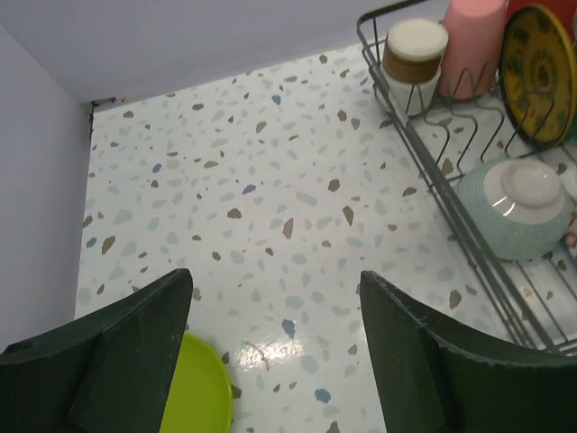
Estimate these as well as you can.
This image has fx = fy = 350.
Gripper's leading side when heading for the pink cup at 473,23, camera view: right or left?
right

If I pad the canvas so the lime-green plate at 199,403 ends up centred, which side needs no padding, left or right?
right

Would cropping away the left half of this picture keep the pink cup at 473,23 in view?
yes

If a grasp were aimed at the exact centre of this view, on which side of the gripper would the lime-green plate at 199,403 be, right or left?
left

